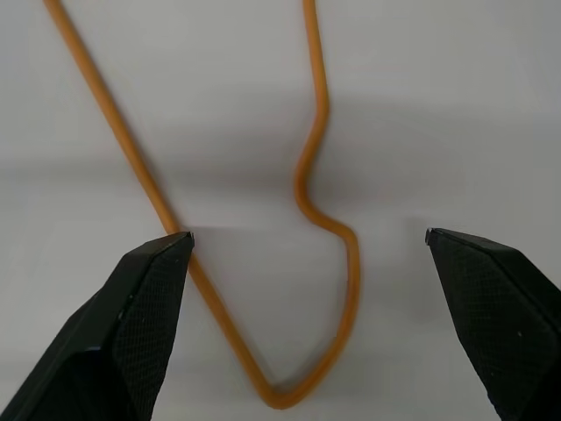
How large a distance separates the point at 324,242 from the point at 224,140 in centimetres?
4.4

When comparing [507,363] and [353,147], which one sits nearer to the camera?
[507,363]

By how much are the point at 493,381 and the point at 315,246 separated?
5.6 centimetres

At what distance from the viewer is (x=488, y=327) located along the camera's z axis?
72 mm

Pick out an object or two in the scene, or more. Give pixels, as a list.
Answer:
- wire hanger (352,280)

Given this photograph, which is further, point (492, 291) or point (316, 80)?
point (316, 80)

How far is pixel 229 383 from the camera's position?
0.104m

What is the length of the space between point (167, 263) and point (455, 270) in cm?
7.0

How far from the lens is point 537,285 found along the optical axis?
0.065m

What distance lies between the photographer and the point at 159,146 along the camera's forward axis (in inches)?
4.00

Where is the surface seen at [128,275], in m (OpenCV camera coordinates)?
(-0.029, 0.013, 0.067)

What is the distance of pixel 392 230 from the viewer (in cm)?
11.0

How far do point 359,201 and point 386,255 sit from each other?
1.9cm

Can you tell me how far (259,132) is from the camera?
0.106 meters

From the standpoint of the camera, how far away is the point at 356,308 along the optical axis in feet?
0.358

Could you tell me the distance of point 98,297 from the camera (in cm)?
6.2

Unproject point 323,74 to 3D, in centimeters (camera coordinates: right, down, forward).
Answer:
(1.4, -4.2, 10.7)
